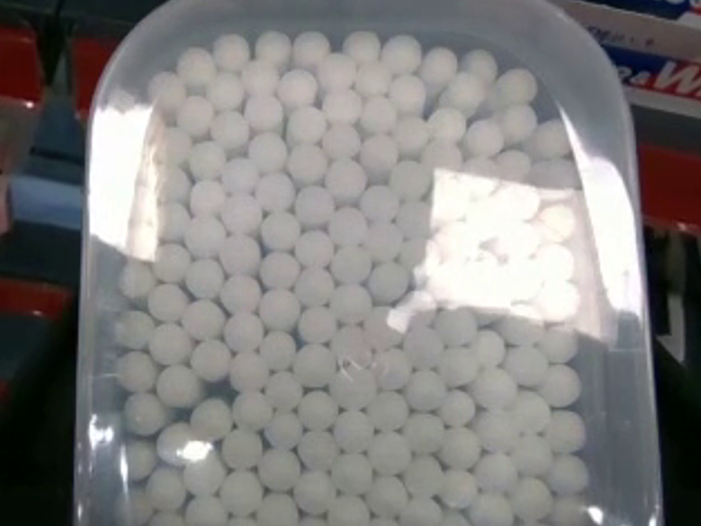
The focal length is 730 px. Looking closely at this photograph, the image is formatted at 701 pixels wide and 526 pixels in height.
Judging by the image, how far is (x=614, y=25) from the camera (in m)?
0.307

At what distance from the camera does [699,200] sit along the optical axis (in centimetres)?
36.7

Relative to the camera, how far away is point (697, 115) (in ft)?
1.150

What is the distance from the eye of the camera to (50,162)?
68.0 centimetres

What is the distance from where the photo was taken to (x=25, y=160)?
677 millimetres

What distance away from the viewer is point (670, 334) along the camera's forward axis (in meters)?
0.768

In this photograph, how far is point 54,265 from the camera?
68.7cm

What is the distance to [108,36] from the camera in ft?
1.040
